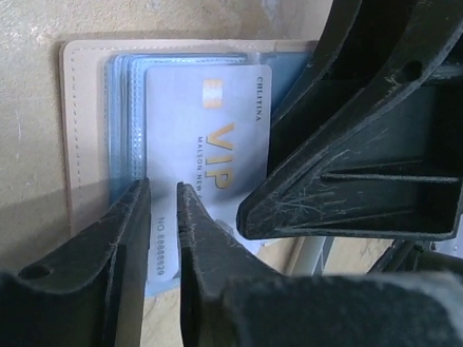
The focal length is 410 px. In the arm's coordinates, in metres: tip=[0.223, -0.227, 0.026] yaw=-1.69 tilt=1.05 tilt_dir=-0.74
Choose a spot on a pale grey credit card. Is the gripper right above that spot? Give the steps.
Pale grey credit card: at (209, 112)
Spot straight below the gripper: (155, 190)
Offset right in the picture ≈ 0.019 m
Offset up in the picture ≈ 0.028 m
Picture right, in the arm's axes = (cos(yaw), sin(yaw)) = (cos(-1.69), sin(-1.69)) = (-0.119, -0.993)
Picture up, in the arm's axes = (-sin(yaw), cos(yaw)) = (0.993, -0.119)
Move = offset right · picture right + offset up · picture up = 0.019 · (-0.119, -0.993) + 0.028 · (0.993, -0.119) = (0.026, -0.022) m
New position = tip + move = (0.223, -0.227) + (0.026, -0.022) = (0.249, -0.249) m
Length of the move = √(0.026² + (-0.022)²) = 0.034 m
Lined up (within 0.02 m)? 0.034 ≥ 0.02, so no
